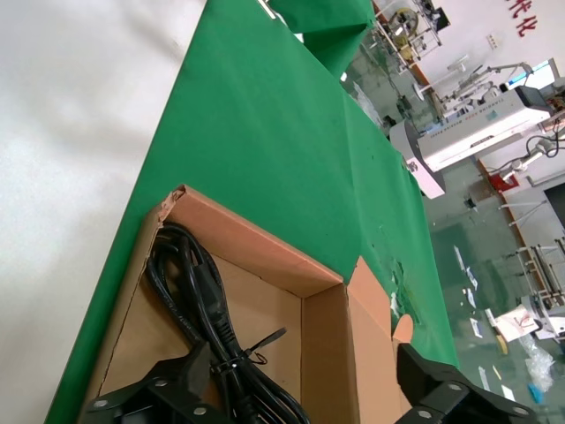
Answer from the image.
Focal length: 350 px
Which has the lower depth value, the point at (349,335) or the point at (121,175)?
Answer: point at (121,175)
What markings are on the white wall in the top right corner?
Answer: There are red characters on the wall.
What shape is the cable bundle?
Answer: It is a long looped coil, gathered together near its middle.
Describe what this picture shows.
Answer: A robot gripper's black fingers are over an open cardboard box holding a bundled black cable, set on a green cloth, with a cluttered workshop or lab in the background.
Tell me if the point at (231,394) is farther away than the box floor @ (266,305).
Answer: no
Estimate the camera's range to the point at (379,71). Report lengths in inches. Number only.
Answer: 162.7
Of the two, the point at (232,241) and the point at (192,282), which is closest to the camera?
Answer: point at (192,282)
